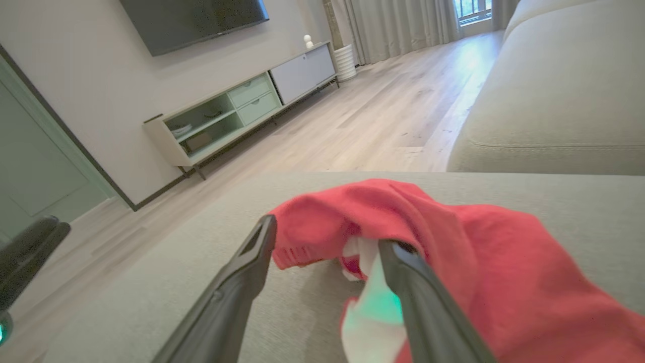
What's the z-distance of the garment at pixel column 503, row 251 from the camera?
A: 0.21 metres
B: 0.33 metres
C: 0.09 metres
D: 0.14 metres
D
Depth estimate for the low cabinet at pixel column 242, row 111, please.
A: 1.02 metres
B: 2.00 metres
B
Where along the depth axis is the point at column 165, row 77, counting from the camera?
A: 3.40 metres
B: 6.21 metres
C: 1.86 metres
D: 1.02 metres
C
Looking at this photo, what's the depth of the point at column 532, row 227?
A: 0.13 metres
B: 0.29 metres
A
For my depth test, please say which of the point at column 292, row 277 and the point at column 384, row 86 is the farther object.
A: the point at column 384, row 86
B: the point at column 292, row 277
A
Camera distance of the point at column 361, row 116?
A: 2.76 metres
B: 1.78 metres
B
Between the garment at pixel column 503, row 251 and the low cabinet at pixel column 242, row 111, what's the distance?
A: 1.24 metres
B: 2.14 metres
B
